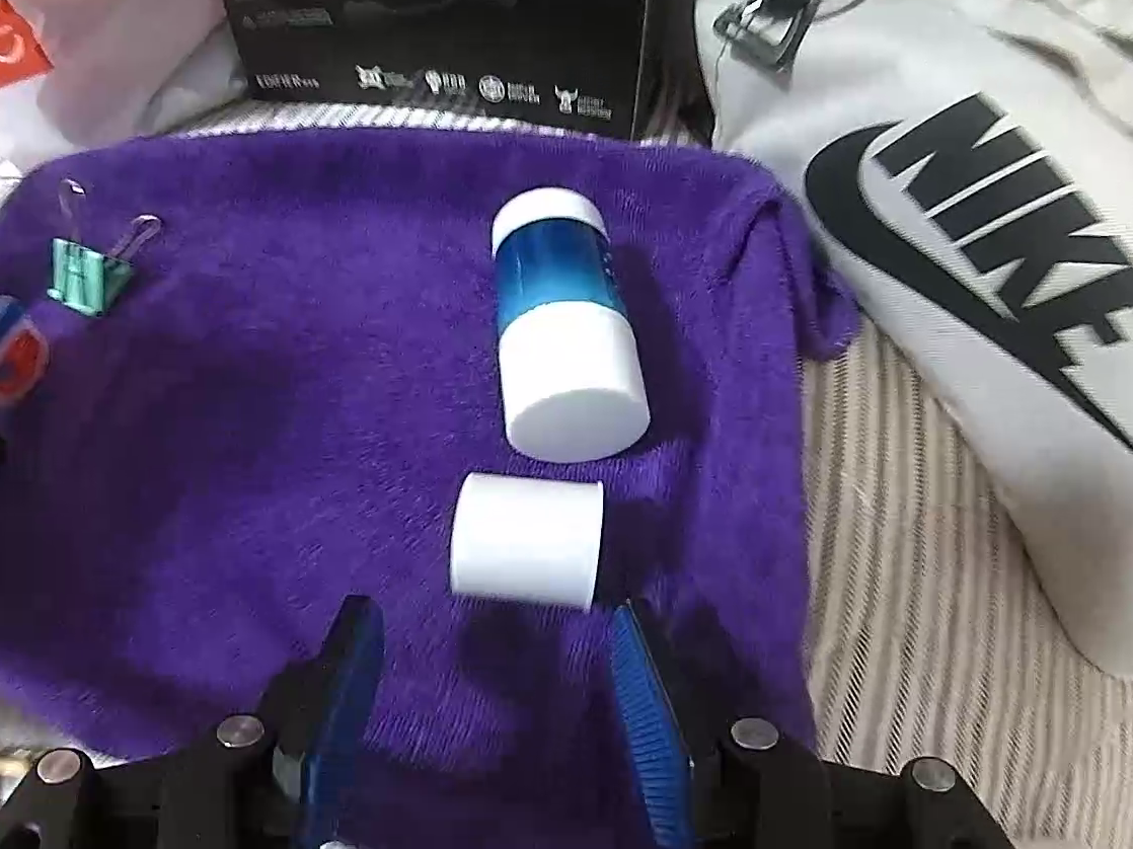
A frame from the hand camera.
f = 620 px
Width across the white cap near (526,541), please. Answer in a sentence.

From the image, the width of the white cap near (526,541) is estimated at 3.2 centimetres.

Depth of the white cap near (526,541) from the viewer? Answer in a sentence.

From the viewpoint of this photo, the white cap near (526,541) is 13.3 centimetres away.

